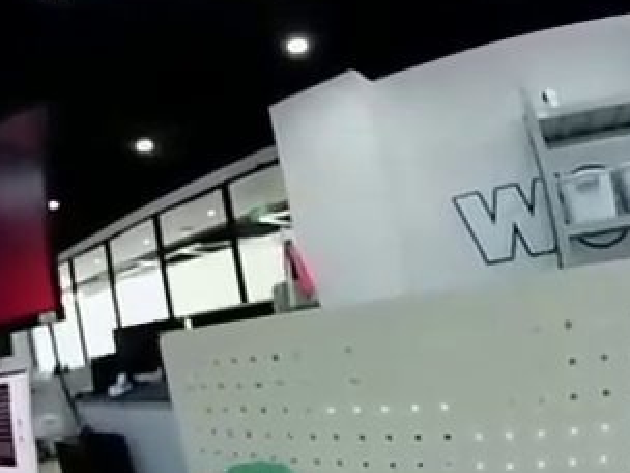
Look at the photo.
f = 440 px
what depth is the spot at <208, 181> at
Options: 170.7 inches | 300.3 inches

170.7 inches

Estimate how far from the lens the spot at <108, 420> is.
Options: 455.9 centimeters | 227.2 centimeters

227.2 centimeters

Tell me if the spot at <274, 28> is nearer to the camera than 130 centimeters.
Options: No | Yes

No

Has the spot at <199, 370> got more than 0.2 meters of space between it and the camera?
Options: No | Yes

Yes

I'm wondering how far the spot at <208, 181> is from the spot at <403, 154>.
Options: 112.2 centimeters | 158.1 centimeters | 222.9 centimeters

222.9 centimeters

